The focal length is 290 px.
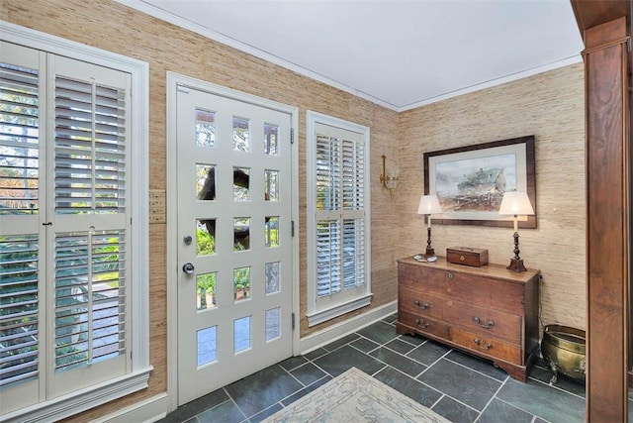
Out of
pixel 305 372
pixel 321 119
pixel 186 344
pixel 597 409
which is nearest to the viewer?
pixel 597 409

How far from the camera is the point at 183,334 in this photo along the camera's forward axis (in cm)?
194

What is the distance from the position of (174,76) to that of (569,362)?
3.39 metres

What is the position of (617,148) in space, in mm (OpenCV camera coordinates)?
(1257, -264, 1203)

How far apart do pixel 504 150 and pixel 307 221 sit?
6.59 ft

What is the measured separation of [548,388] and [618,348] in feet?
4.02

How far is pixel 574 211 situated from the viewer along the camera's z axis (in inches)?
94.7

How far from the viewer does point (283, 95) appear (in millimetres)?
2475

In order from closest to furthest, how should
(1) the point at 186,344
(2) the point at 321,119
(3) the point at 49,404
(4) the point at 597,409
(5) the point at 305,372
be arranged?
(4) the point at 597,409
(3) the point at 49,404
(1) the point at 186,344
(5) the point at 305,372
(2) the point at 321,119

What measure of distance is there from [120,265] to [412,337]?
2628mm

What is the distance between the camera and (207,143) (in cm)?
206

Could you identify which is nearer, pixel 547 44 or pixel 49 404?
pixel 49 404

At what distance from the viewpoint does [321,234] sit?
2771 mm

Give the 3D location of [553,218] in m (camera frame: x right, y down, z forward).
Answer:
(2.07, 0.06, 2.52)

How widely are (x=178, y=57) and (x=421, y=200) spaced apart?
99.7 inches

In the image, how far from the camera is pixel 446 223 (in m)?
3.19

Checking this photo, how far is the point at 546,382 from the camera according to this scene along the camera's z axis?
7.09 ft

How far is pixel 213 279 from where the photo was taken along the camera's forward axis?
2.08 m

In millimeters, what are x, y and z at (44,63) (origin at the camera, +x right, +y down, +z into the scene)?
(-1403, -759, 1484)

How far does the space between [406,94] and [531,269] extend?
6.99 feet

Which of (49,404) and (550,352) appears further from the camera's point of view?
(550,352)

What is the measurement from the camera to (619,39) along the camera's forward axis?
120 cm
